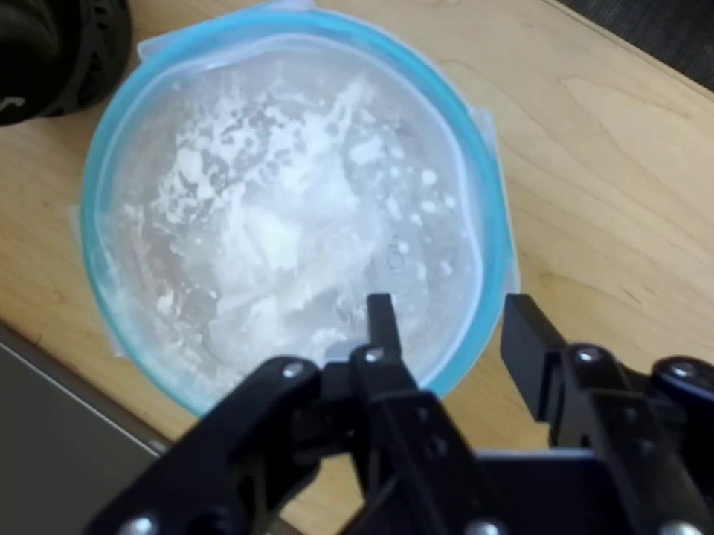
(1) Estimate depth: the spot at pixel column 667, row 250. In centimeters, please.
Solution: 24.8 cm
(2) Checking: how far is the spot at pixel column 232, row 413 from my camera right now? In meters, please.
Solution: 0.104 m
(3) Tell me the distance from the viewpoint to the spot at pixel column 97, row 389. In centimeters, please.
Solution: 34.4 cm
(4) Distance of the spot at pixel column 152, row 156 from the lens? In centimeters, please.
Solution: 20.4 cm
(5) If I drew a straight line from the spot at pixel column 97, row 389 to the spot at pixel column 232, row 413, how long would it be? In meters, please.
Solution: 0.284 m
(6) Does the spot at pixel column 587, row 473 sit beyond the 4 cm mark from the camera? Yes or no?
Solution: Yes
